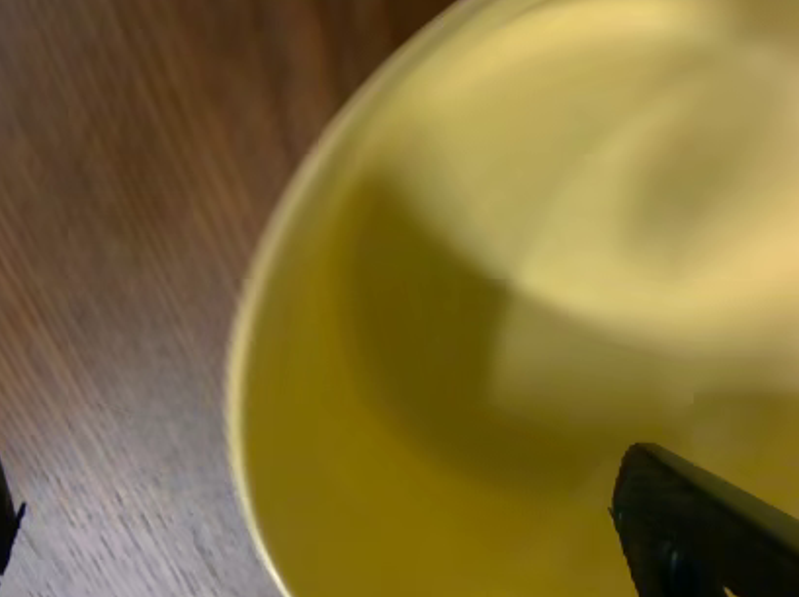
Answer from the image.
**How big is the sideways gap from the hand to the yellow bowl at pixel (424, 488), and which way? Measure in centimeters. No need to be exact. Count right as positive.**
2

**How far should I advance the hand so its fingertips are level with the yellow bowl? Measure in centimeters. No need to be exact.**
2

